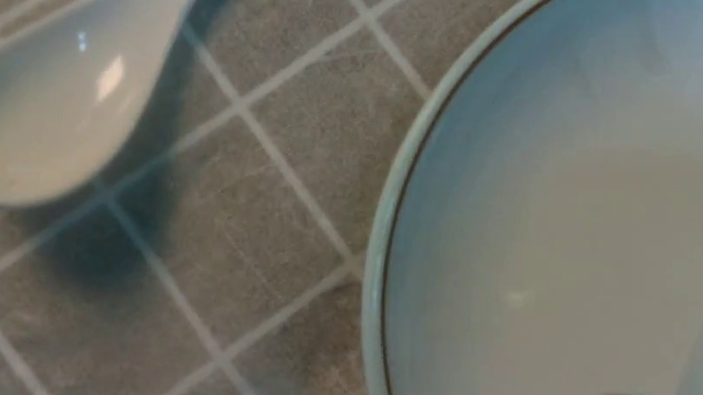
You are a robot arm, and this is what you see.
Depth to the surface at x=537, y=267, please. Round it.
19 centimetres
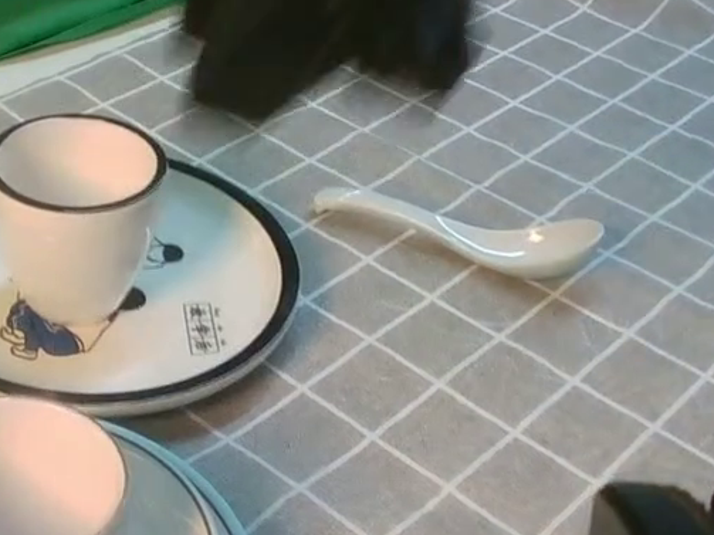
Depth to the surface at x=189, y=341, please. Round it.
56 centimetres
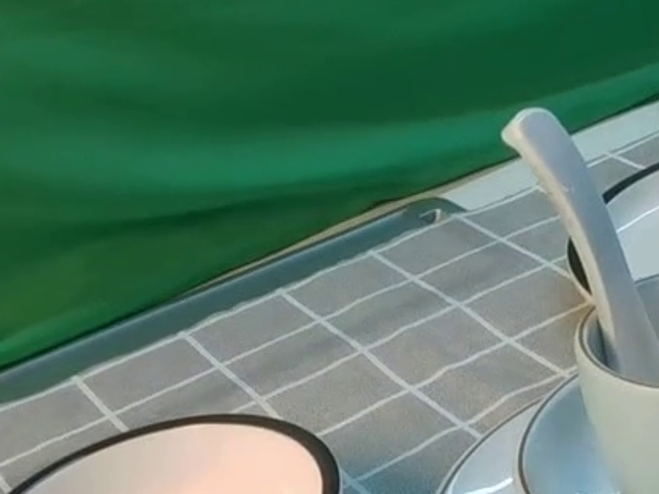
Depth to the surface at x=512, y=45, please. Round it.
74 centimetres
